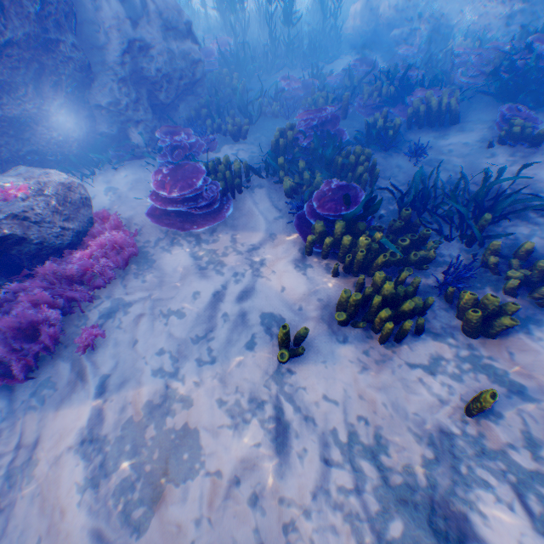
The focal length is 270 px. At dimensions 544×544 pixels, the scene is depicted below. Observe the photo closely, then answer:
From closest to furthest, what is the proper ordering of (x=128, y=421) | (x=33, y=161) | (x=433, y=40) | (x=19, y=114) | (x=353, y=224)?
(x=128, y=421)
(x=353, y=224)
(x=19, y=114)
(x=33, y=161)
(x=433, y=40)

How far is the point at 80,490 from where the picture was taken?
3.00 meters

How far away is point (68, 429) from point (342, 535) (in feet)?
10.9

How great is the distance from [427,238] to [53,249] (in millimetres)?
6068

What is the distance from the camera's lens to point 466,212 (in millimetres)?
4449

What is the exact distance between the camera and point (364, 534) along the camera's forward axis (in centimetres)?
254

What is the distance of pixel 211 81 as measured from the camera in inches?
356

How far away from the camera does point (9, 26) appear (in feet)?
14.3

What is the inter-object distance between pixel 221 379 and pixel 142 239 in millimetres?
3335

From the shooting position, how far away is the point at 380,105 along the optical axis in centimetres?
830

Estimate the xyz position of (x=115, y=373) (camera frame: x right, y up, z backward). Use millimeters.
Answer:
(-2128, -1379, -3691)

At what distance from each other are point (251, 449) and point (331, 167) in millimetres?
5573

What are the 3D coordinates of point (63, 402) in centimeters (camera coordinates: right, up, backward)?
(-271, -169, -353)

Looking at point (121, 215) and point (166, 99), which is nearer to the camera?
point (121, 215)

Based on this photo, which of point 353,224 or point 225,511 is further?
point 353,224

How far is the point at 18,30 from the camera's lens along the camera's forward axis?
4488 millimetres

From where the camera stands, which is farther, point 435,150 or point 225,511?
point 435,150

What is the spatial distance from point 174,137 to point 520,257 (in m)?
6.77

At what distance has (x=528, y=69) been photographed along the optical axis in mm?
5621

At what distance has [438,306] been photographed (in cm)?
409

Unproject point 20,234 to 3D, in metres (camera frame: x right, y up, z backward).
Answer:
(-3.62, 0.55, -3.92)

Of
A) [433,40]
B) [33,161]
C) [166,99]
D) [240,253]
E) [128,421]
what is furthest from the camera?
[433,40]

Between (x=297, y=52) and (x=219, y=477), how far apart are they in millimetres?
14370
